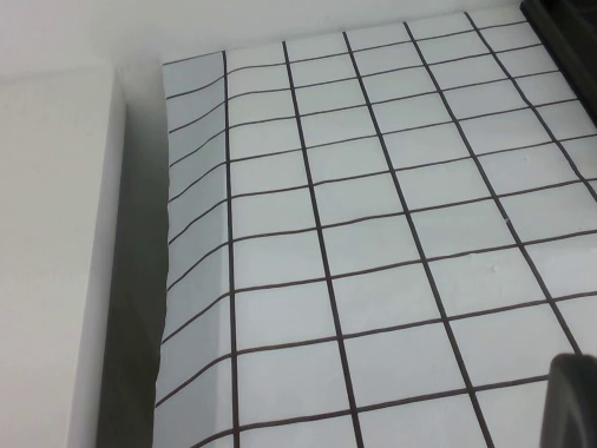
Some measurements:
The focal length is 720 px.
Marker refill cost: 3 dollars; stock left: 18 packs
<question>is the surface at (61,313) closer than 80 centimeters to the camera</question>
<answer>yes</answer>
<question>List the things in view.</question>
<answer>A gridded white surface, a white block-like object at left, a white wall-like surface behind, and dark objects at the right edge</answer>
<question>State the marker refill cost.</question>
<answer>The marker refill cost is 3 dollars.</answer>
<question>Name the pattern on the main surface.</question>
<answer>A grid of dark lines</answer>
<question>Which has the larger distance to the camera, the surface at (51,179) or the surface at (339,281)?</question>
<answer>Comparing the surface at (339,281) and the surface at (51,179), the more distant object is the surface at (51,179).</answer>
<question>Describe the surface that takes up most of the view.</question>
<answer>It is a smooth white surface with dark lines running across it.</answer>
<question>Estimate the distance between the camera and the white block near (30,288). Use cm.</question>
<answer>In camera coordinates, the white block near (30,288) has a depth of 40.9 centimeters.</answer>
